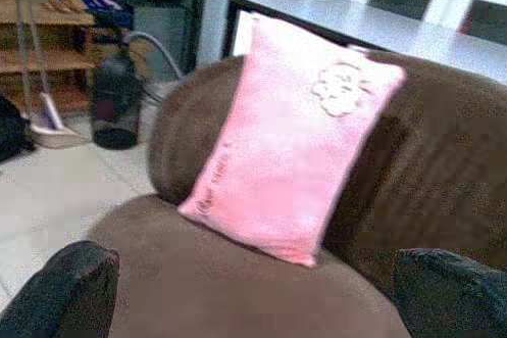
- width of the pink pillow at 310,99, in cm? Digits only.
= 23.4
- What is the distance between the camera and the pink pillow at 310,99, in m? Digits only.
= 0.671
